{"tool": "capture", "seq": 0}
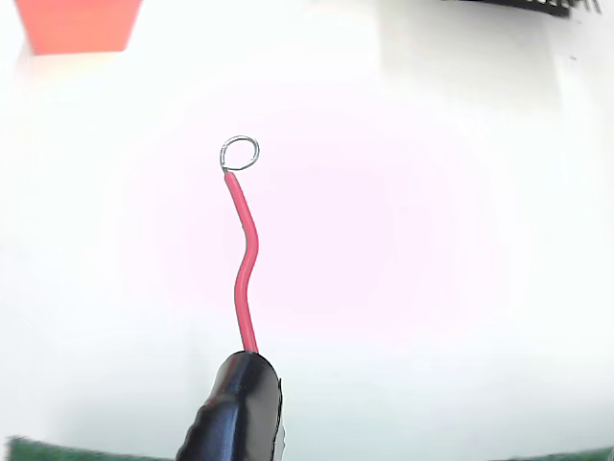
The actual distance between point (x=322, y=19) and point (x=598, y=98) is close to 15 centimeters.
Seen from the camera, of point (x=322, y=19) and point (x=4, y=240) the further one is point (x=322, y=19).
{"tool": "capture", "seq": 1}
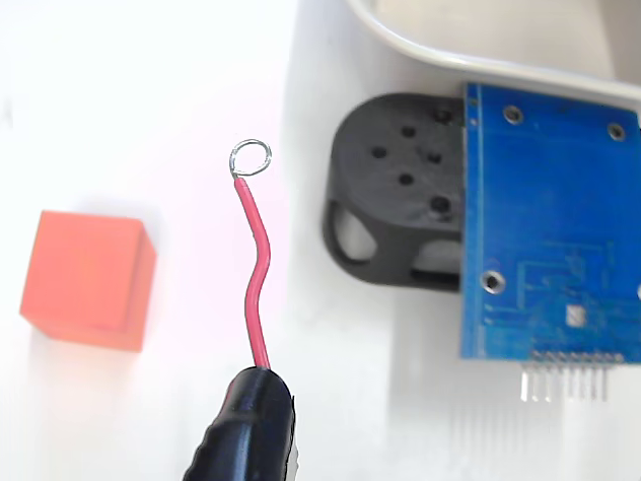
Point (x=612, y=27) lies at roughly 40 centimeters from the camera.
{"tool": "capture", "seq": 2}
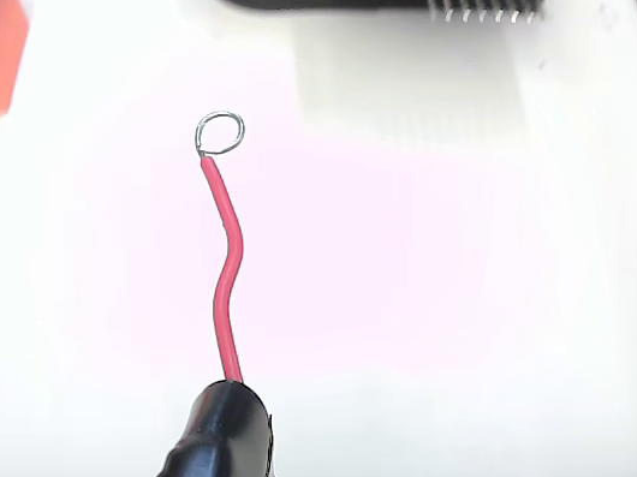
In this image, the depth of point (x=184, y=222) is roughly 29 centimeters.
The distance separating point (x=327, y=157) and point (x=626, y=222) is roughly 12 centimeters.
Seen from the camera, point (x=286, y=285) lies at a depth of 28 centimeters.
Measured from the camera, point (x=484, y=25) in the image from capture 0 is 32 centimeters away.
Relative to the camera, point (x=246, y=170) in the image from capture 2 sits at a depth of 30 centimeters.
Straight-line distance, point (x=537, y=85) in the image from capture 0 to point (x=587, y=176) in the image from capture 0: 5 centimeters.
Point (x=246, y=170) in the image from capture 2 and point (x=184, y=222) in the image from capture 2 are 3 centimeters apart.
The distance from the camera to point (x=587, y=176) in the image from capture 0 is 30 centimeters.
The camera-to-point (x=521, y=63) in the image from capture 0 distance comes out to 32 centimeters.
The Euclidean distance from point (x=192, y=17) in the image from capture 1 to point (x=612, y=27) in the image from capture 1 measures 27 centimeters.
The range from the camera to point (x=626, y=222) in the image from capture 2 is 29 centimeters.
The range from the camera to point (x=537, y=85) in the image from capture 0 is 31 centimeters.
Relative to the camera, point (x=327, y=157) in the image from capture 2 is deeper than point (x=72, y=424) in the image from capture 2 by 5 centimeters.
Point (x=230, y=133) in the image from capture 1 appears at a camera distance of 36 centimeters.
